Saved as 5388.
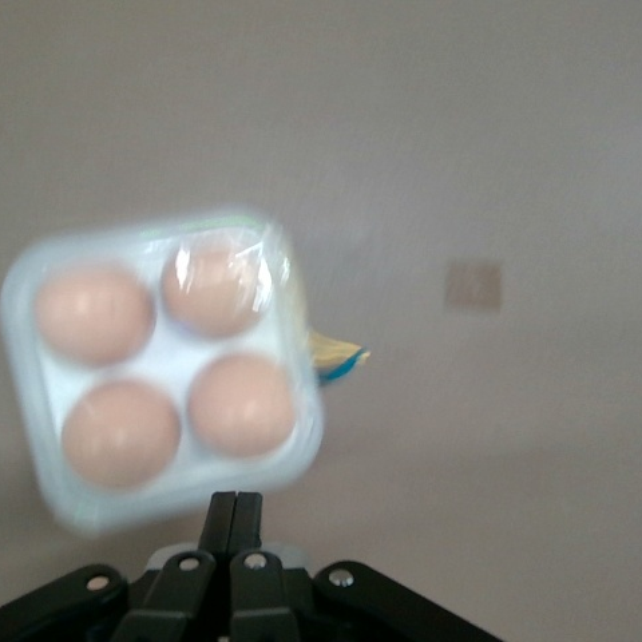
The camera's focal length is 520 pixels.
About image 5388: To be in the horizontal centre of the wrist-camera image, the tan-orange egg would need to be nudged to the right.
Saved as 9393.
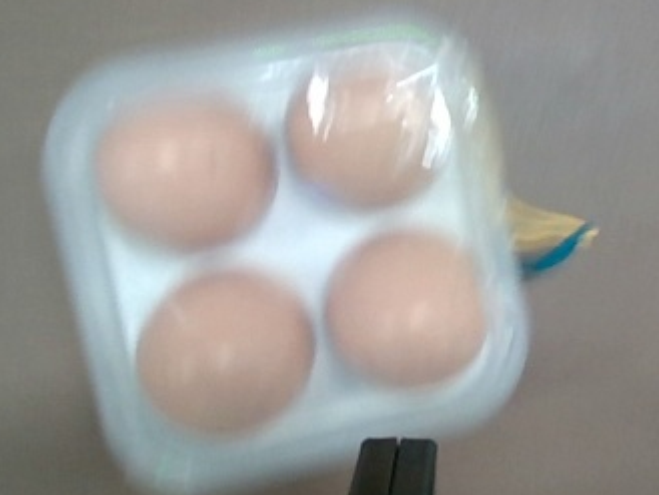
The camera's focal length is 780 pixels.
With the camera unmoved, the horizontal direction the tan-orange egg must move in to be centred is right.
